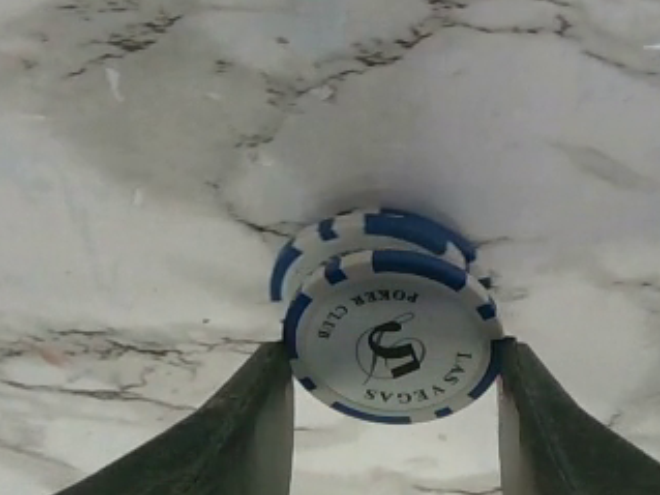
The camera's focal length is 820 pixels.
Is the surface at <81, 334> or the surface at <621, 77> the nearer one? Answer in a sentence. The surface at <621, 77> is closer to the camera.
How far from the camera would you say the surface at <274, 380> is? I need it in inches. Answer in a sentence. I'd say 5.0 inches.
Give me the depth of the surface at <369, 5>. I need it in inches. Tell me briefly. Estimated at 5.1 inches.
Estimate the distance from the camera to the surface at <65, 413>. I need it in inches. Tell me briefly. 8.6 inches from the camera.
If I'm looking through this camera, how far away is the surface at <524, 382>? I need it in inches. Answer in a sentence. The surface at <524, 382> sits about 4.6 inches away.
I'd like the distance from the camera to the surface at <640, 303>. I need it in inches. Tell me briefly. Estimated at 6.7 inches.
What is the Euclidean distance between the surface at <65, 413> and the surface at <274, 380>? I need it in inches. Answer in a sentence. That's roughly 4.4 inches.
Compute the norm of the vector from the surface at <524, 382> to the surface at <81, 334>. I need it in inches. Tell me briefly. Somewhere around 4.6 inches.
